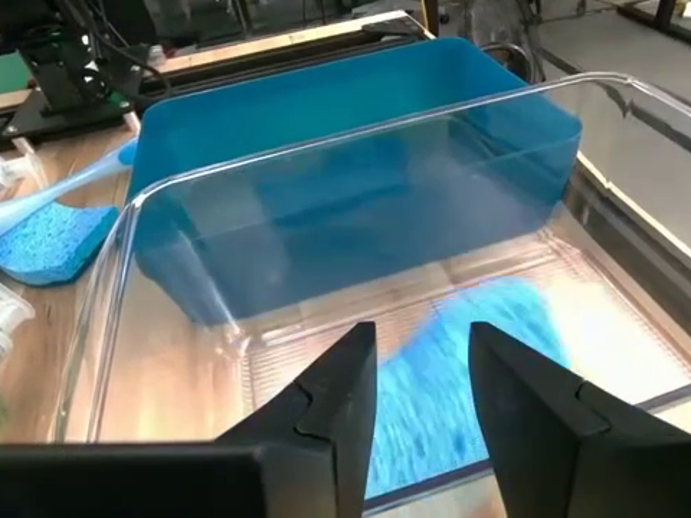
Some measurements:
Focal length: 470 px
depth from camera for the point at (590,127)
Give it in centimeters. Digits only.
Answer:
24.3
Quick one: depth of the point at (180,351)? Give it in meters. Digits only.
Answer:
0.269
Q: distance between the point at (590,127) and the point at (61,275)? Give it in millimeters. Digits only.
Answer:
343
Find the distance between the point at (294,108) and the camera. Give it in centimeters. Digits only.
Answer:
38.7
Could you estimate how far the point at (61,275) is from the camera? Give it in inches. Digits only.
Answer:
12.7
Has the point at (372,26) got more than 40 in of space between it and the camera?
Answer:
no
